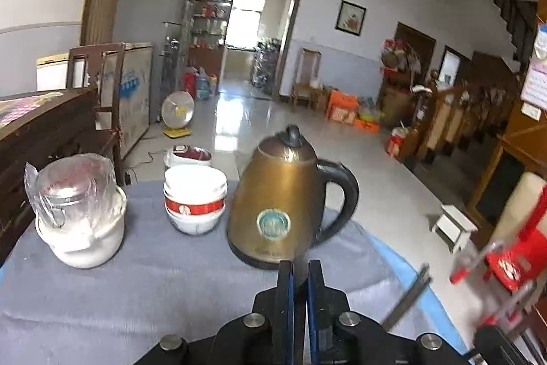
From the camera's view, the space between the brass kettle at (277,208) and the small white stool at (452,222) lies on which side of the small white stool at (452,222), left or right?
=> left
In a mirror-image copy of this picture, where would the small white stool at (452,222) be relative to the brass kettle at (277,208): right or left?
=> left
